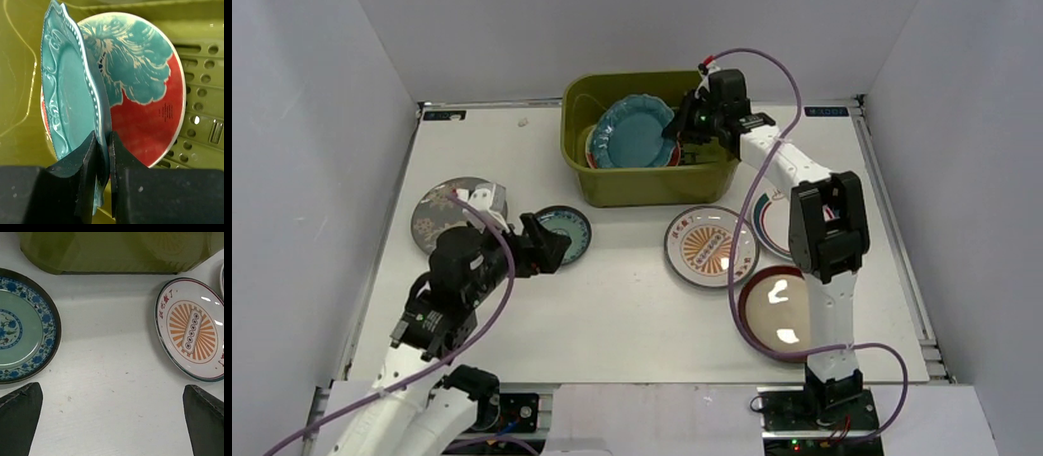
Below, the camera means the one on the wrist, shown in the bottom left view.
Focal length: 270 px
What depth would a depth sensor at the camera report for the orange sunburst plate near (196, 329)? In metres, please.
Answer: 0.492
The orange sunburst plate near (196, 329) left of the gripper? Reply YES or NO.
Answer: NO
